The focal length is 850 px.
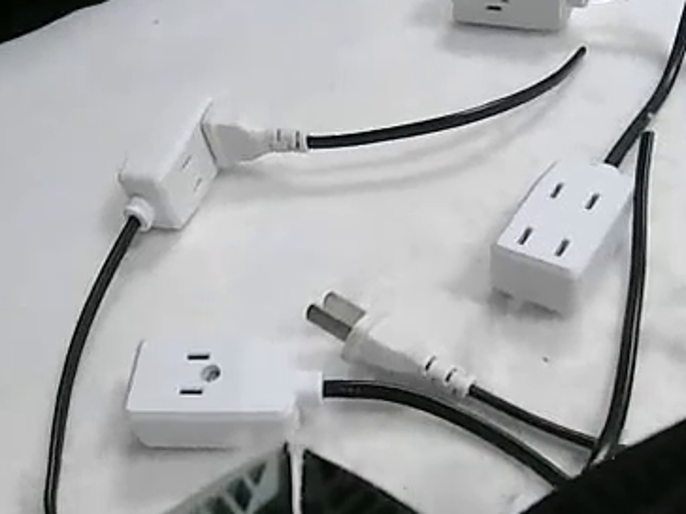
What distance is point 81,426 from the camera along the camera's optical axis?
0.879 ft

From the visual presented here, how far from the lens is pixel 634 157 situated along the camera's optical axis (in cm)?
30.2

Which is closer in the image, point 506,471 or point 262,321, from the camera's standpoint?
point 506,471

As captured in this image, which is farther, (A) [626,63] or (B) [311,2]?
(B) [311,2]

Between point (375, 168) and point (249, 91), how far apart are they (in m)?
0.080

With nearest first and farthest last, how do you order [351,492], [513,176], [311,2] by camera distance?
[351,492]
[513,176]
[311,2]

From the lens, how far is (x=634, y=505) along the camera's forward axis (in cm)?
11.5

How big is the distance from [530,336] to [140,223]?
0.471 feet

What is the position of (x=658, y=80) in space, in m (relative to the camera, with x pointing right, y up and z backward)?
(0.119, 0.066, -0.326)

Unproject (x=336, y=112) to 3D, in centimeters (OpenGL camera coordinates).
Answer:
(-0.3, 5.9, -35.1)

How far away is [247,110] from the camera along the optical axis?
1.189ft

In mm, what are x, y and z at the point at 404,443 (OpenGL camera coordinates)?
(18, -54, -242)

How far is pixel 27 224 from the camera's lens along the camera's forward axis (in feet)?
1.111

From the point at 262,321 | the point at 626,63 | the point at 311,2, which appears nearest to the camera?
the point at 262,321

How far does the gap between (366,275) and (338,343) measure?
2.9 cm

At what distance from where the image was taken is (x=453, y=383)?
0.812 feet

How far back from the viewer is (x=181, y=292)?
299 mm

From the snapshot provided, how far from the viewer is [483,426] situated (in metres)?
0.237

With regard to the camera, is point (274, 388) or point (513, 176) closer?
point (274, 388)

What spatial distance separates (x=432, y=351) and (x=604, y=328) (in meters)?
0.052

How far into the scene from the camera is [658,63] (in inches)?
13.10

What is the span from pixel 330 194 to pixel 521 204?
0.077 meters

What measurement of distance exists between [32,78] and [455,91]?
0.203 metres
